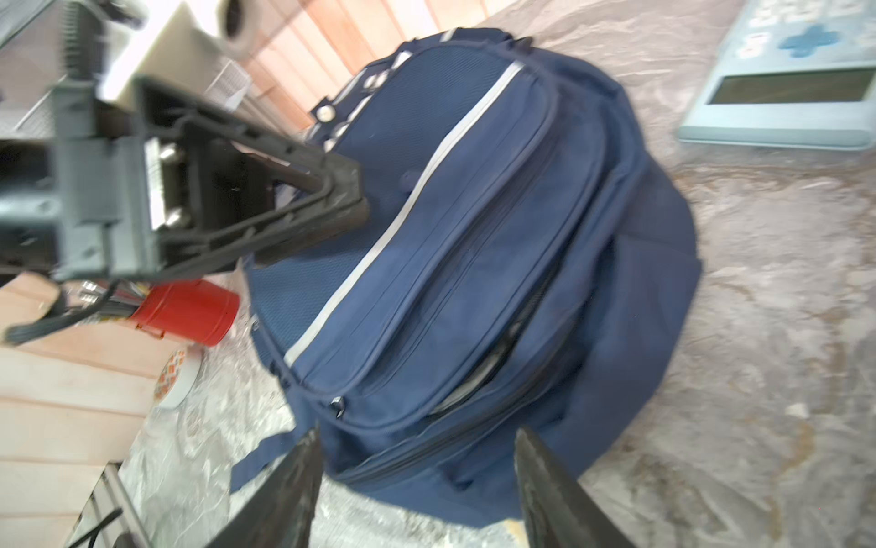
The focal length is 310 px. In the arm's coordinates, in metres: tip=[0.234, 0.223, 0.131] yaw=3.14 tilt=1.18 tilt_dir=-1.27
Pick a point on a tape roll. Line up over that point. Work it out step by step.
Tape roll: at (226, 19)
Where the gripper would land: (498, 459)
Error right in the image ≈ -0.045 m
Error up in the image ≈ 0.169 m
Image right, in the arm's axes = (cos(yaw), sin(yaw)) = (cos(3.14), sin(3.14)) = (-1.000, 0.002)
Image up, in the arm's axes = (-sin(yaw), cos(yaw)) = (-0.002, -1.000)
Move = error right × image right + error up × image up = -0.045 × (-1.000, 0.002) + 0.169 × (-0.002, -1.000) = (0.045, -0.169) m
Goal = tip + move = (0.234, 0.223) + (0.045, -0.169) = (0.279, 0.054) m
Length of the move = √(0.045² + (-0.169)²) = 0.175 m
Lined up before moving (within 0.02 m)? 0.175 ≥ 0.02, so no
